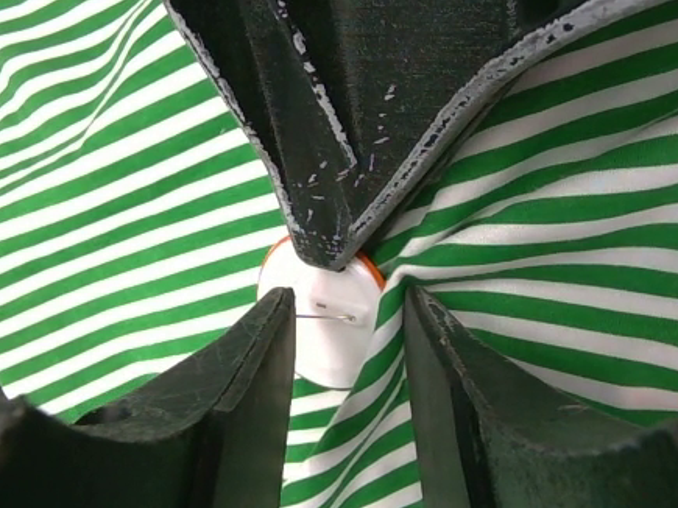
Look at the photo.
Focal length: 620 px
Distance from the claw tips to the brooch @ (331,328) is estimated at 0.9 centimetres.
